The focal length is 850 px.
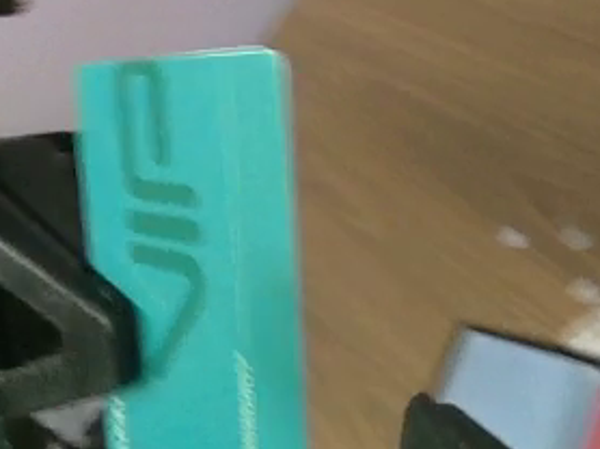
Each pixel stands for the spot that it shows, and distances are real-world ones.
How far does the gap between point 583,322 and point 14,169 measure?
26.8 cm

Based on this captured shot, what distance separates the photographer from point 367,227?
1.640 feet

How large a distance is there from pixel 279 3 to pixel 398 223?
324 millimetres

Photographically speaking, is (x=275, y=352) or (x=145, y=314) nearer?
(x=275, y=352)

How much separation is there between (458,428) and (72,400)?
0.295ft

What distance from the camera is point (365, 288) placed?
18.84 inches

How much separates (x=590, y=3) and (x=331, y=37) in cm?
21.7

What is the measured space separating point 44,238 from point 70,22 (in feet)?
1.82

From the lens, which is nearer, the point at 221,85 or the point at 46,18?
the point at 221,85

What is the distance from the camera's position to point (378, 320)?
1.511ft

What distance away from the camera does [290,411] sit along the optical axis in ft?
0.42

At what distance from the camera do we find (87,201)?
15.5cm

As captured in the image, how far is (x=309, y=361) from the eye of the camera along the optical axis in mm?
483

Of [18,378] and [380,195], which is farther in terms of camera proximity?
[380,195]

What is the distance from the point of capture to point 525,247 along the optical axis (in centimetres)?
41.3

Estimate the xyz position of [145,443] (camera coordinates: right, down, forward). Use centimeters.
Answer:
(-2.8, 4.0, 15.4)

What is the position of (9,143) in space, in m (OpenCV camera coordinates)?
(-0.069, -0.019, 0.194)

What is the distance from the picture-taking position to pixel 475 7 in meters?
0.52

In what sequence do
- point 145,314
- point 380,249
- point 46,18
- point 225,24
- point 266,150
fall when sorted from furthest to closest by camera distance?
point 225,24
point 46,18
point 380,249
point 145,314
point 266,150

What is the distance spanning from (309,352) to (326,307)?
2.8 cm

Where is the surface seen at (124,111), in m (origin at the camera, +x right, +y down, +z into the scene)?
(-0.030, -0.019, 0.142)

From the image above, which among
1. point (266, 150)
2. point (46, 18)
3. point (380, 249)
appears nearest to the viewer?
point (266, 150)

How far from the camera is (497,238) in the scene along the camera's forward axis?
1.401 ft
